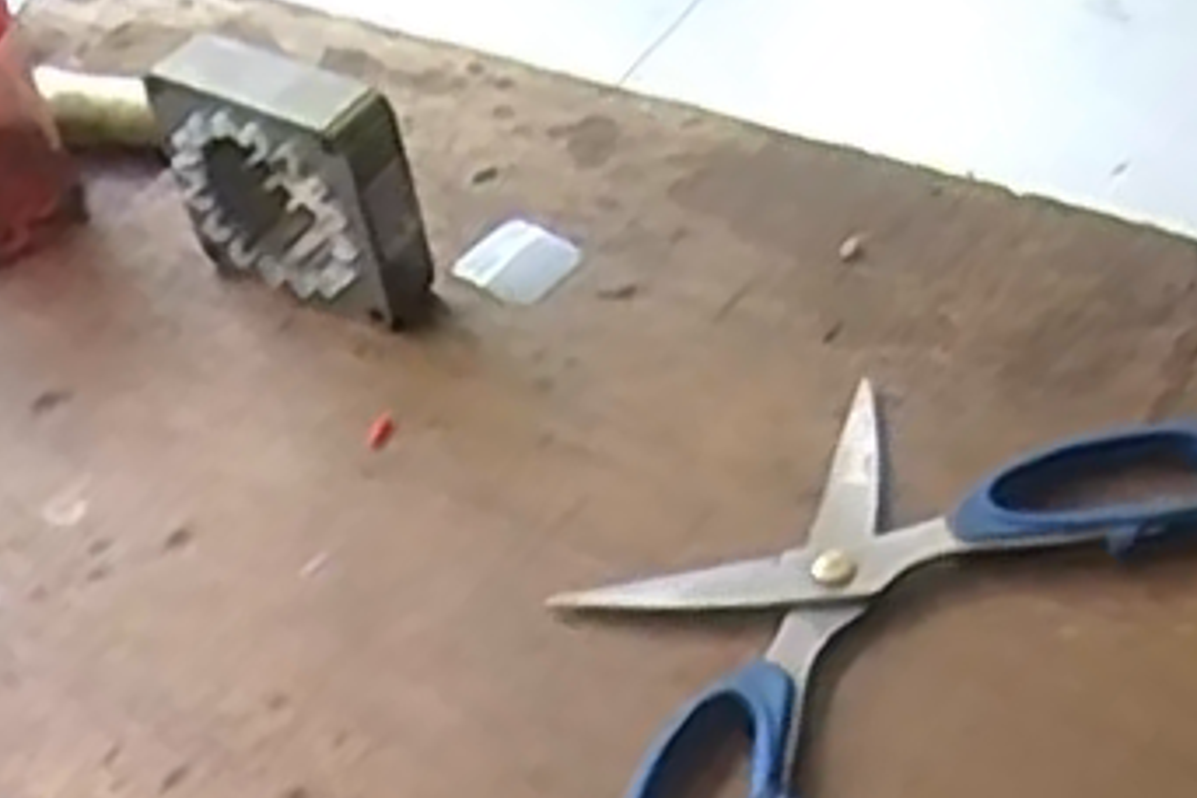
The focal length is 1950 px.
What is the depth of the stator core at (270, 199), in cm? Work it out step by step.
Edge pixels: (145, 74), (425, 320)
Actual span ~ 10.7 cm
Span in pixels = sqrt((425 - 145)**2 + (320 - 74)**2) = 373 px
Depth = focal length * actual span / span in pixels = 1950 * 10.7 / 373 = 55.9 cm
